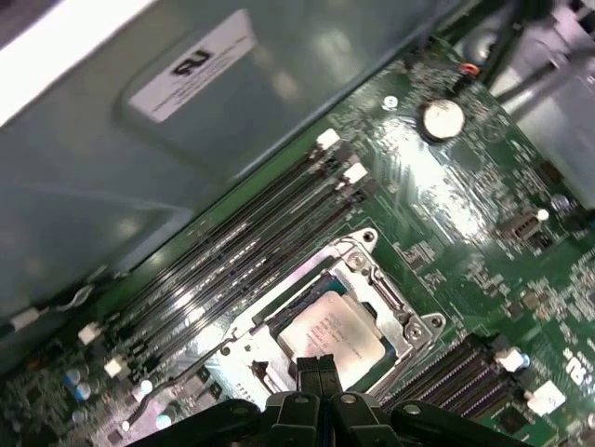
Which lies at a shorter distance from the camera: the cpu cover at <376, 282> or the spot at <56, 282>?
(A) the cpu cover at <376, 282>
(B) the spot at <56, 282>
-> (B)
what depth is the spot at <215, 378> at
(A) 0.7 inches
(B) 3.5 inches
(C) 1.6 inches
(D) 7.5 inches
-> (D)
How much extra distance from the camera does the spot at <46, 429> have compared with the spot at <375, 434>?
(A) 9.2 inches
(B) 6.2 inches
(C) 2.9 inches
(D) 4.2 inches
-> (D)
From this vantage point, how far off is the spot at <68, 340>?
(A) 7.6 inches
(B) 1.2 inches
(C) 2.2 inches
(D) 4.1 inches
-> (A)
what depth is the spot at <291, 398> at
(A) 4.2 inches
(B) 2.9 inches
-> (A)
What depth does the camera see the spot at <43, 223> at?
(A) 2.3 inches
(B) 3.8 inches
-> (B)
